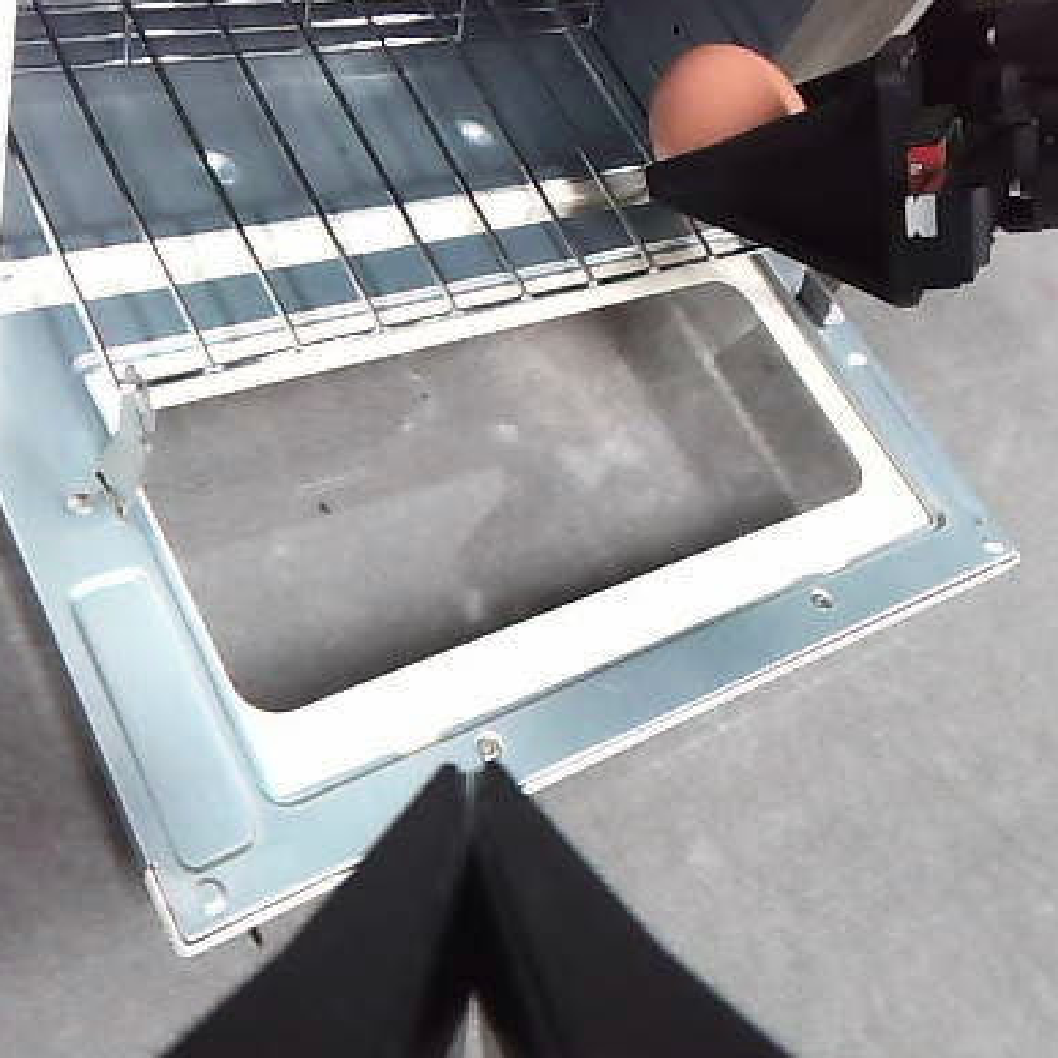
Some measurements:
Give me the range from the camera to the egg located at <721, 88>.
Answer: 382 mm
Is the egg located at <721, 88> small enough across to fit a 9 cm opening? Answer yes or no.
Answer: yes
